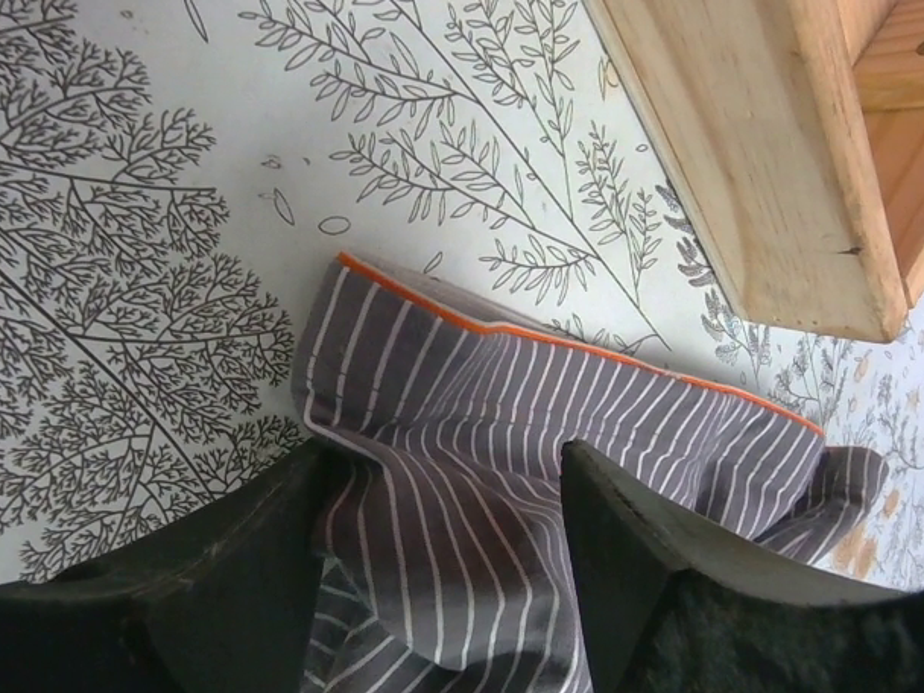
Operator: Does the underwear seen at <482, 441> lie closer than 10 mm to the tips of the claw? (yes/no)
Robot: no
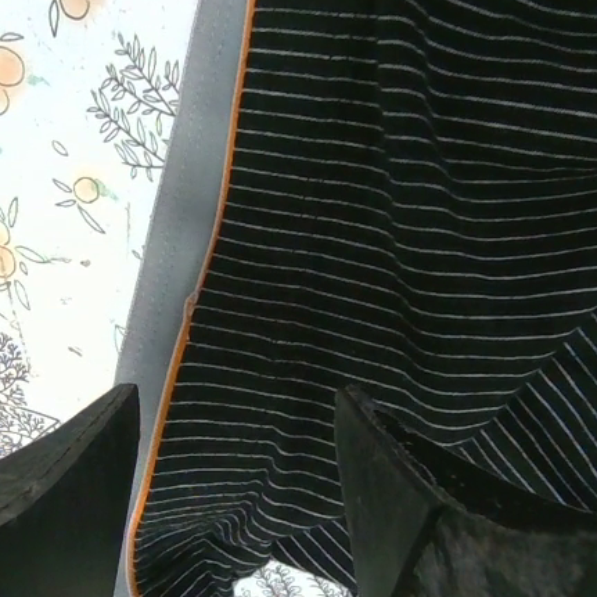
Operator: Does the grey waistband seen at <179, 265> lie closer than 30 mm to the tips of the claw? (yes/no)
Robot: no
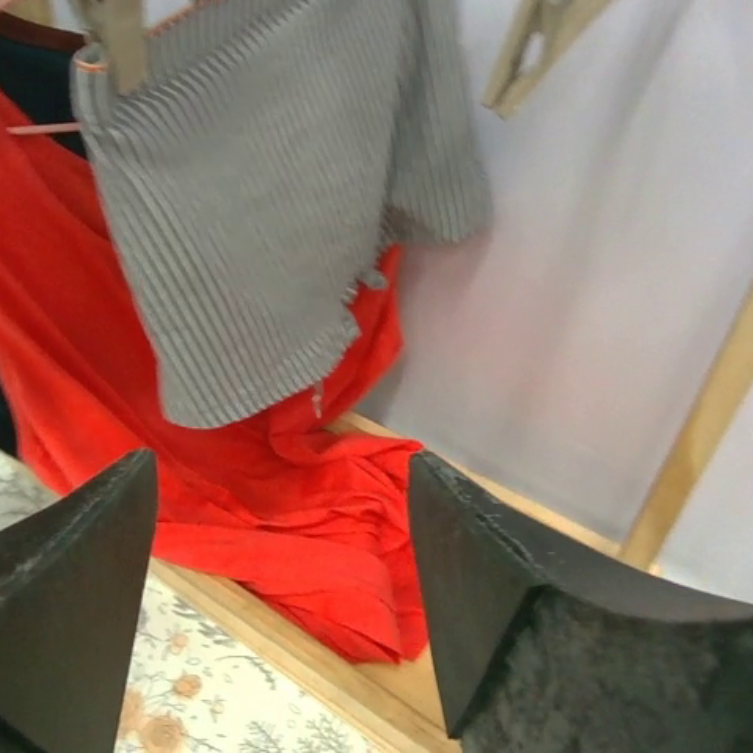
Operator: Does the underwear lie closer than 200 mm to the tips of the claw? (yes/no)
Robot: no
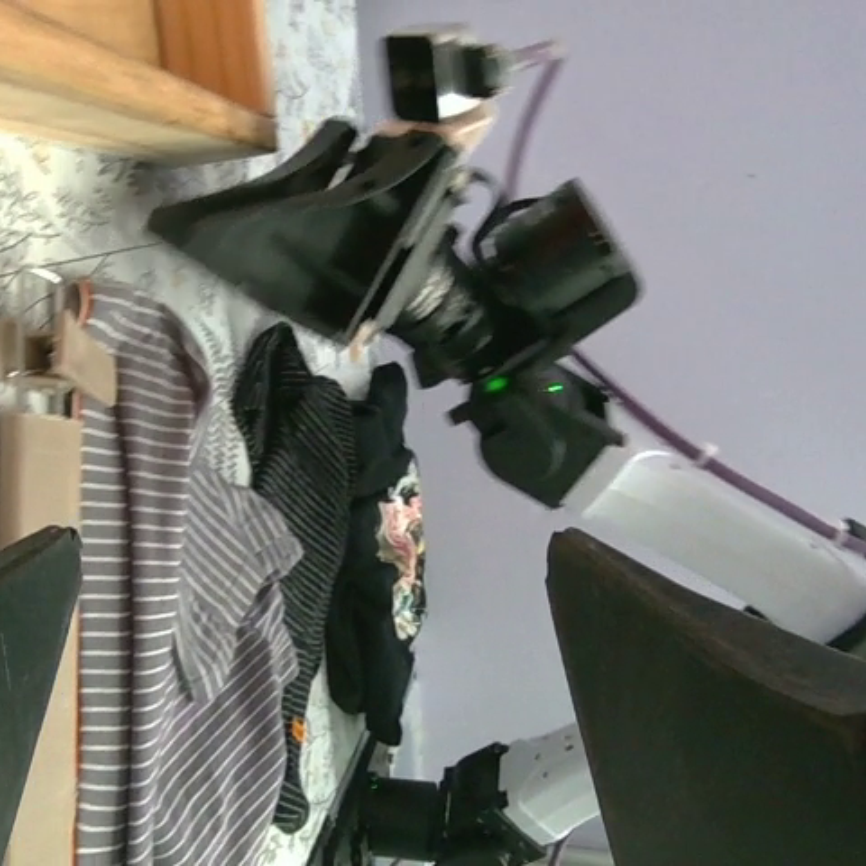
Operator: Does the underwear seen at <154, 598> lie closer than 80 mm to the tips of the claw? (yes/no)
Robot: no
